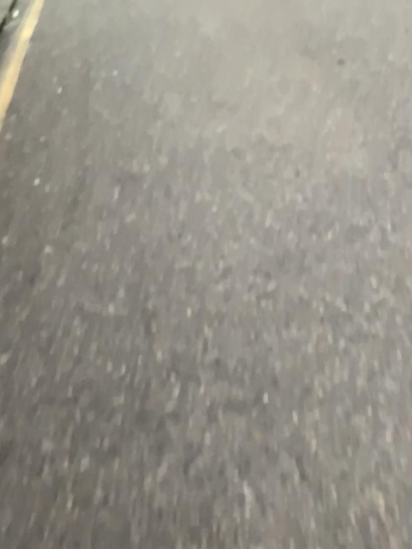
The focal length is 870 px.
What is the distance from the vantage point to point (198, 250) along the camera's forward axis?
2.85m

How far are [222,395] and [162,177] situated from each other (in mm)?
1520

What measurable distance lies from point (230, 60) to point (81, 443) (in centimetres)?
312

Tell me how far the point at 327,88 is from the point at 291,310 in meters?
1.95

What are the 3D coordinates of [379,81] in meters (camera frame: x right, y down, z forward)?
(0.82, -0.91, 4.04)

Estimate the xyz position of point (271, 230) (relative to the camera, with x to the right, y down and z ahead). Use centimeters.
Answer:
(22, -15, 289)

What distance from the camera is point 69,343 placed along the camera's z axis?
249 cm

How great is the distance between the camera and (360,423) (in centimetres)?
196

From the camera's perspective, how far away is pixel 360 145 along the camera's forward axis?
11.2ft

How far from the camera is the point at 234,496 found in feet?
6.00

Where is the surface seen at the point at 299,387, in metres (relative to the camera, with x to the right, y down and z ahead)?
(0.23, 0.28, 2.12)

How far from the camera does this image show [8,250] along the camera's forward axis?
10.3 feet

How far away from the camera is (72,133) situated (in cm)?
418

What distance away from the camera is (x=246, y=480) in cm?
186

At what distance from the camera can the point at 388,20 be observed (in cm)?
488
